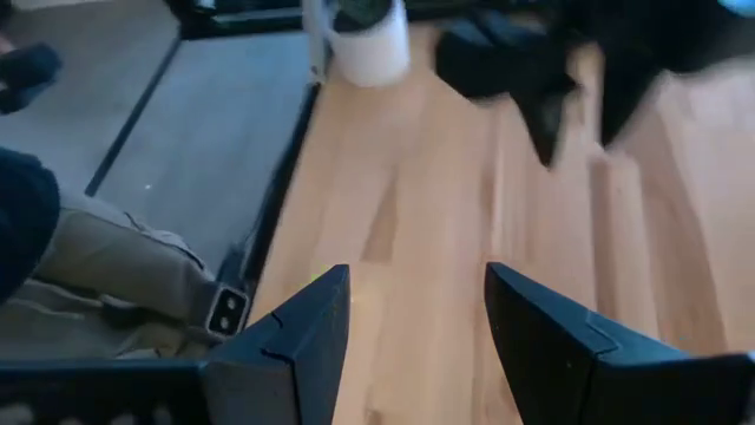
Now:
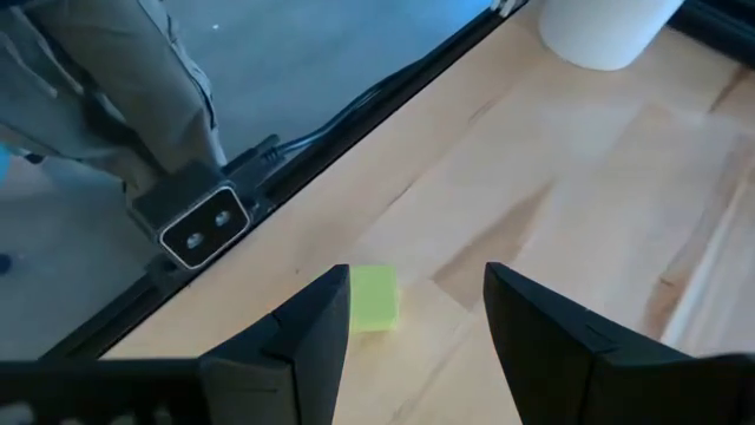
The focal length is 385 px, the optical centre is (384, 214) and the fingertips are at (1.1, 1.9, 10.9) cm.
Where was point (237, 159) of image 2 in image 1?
[220, 271]
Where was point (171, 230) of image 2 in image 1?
[210, 323]
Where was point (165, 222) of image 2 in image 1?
[205, 318]
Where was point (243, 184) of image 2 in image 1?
[232, 280]
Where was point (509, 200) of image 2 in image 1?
[378, 193]
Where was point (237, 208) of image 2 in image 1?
[236, 295]
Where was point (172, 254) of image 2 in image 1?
[218, 335]
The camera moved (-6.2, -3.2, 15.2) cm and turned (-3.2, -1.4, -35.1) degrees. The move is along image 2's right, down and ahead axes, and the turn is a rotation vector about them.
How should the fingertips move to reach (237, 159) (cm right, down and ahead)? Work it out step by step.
In image 1: (220, 271)
Lens distortion: small, but there's too little parallax to triangulate reliably
Estimated depth ≈ 21.2 cm
Right of the camera = (x − centre x) × depth ÷ focal length = (237 − 384) × 21.2 ÷ 385 = -8.1 cm
Down from the camera = (y − centre y) × depth ÷ focal length = (159 − 214) × 21.2 ÷ 385 = -3.0 cm
From the fingertips = (right, down, depth) − fingertips = (-8.1, -3.0, 21.2) − (1.1, 1.9, 10.9) = (-9.2, -4.9, 10.3) cm
Between the fingers? no
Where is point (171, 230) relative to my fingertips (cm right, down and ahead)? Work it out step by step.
In image 1: (210, 323)
Lens distortion: small
Corrected for the turn = (210, 323) rotated by (3.2, 1.4, 35.1) degrees = (198, 186)
Parallax in y = 186 − 230 = -44 px
Pixels from centre = 186 − 214 = -28 px
Depth = (focal length × move down − pixels from centre × move ahead) ÷ parallax = (385 × (-3.2) − (-28) × 15.2) ÷ (-44) = (-1232 − (-425.6)) ÷ (-44) = -806.4 ÷ (-44) = 18.3 cm
Right of the camera = (x − centre x) × depth ÷ focal length = (171 − 384) × 18.3 ÷ 385 = -10.1 cm
Down from the camera = (y − centre y) × depth ÷ focal length = (230 − 214) × 18.3 ÷ 385 = 0.8 cm
From the fingertips = (right, down, depth) − fingertips = (-10.1, 0.8, 18.3) − (1.1, 1.9, 10.9) = (-11.2, -1.1, 7.4) cm
Between the fingers? no
